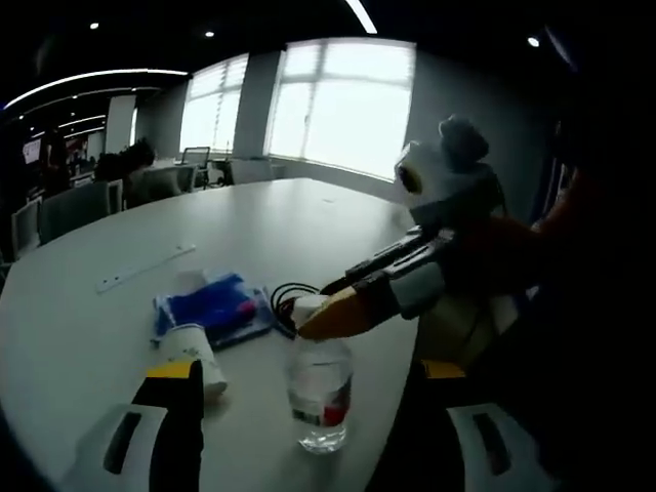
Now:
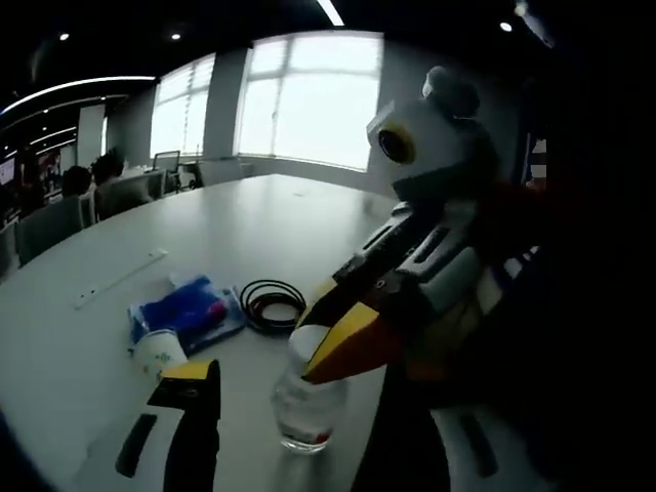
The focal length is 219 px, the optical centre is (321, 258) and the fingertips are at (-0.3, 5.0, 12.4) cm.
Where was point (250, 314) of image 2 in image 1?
[279, 315]
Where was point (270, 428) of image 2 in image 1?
[286, 427]
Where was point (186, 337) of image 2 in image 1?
[213, 334]
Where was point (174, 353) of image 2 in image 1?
[202, 348]
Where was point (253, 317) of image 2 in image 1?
[282, 319]
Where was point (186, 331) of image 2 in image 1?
[214, 327]
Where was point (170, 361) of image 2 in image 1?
[198, 356]
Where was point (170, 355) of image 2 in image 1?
[199, 350]
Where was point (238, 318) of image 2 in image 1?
[267, 318]
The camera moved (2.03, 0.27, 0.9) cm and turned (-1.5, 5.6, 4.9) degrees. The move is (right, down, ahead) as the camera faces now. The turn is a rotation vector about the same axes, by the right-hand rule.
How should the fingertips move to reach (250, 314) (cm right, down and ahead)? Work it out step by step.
Same point in image 1: (279, 315)
Lens distortion: too large to triangulate
Depth by eye ~ 34.4 cm
Right of the camera ~ -11.8 cm
Down from the camera ~ 9.2 cm
From the fingertips = (right, down, depth) - fingertips = (-11.8, 9.2, 34.4) - (-0.3, 5.0, 12.4) = (-11.5, 4.2, 22.0) cm
Would the fingertips close on that exact spot? no
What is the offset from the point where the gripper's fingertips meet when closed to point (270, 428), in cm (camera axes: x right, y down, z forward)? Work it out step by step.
Same point in image 1: (286, 427)
Lens distortion: too large to triangulate
Depth by eye ~ 19.5 cm
Right of the camera ~ -6.0 cm
Down from the camera ~ 20.1 cm
From the fingertips = (right, down, depth) - fingertips = (-6.0, 20.1, 19.5) - (-0.3, 5.0, 12.4) = (-5.7, 15.1, 7.1) cm
Would the fingertips close on that exact spot? no
